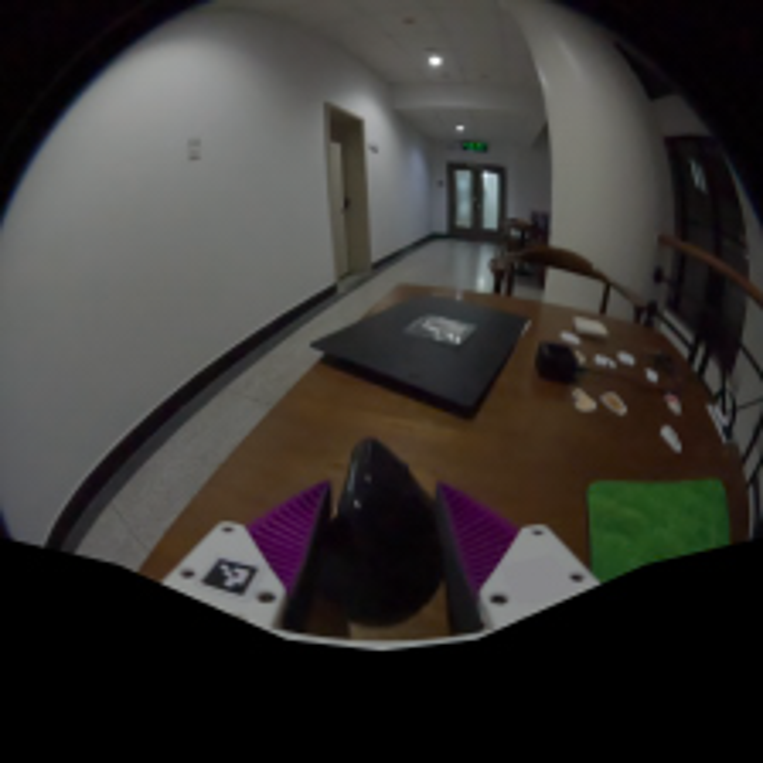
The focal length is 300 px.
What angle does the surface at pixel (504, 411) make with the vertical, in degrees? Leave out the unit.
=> 90
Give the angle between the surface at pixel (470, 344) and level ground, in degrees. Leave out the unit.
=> 2
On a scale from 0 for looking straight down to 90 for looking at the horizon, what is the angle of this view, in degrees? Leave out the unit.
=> 56
